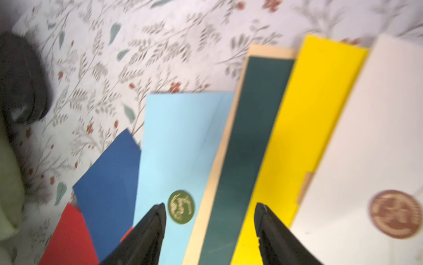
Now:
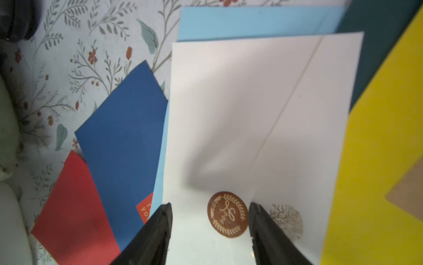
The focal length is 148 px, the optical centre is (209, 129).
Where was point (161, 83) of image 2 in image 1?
[138, 142]
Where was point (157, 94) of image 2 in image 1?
[135, 150]
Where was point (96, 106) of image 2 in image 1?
[91, 163]
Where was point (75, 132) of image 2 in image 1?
[73, 186]
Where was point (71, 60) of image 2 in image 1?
[73, 132]
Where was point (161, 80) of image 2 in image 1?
[138, 140]
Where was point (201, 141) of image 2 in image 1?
[165, 177]
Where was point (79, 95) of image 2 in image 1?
[78, 156]
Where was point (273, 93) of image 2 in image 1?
[203, 141]
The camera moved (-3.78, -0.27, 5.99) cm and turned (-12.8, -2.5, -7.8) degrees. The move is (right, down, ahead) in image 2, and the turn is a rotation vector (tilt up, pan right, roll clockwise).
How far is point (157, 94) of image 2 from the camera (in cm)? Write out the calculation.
Same point in image 1: (135, 150)
Lens distortion: small
Without the rotation = (135, 150) rotated by (12.8, 2.5, 7.8) degrees = (143, 107)
Parallax in x = 143 - 157 = -14 px
Pixels from centre = 143 - 209 = -66 px
Depth = (focal length * move right - pixels from centre * move ahead) / parallax = (148 * (-3.78) - (-66) * 5.99) / (-14) = (-559.44 - (-395.34)) / (-14) = -164.1 / (-14) = 11.7 cm
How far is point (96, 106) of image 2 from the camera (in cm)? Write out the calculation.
Same point in image 1: (91, 163)
Lens distortion: small
Without the rotation = (91, 163) rotated by (12.8, 2.5, 7.8) degrees = (102, 114)
Parallax in y = 114 - 106 = 8 px, too small to triangulate
Depth ~ 14.7 cm
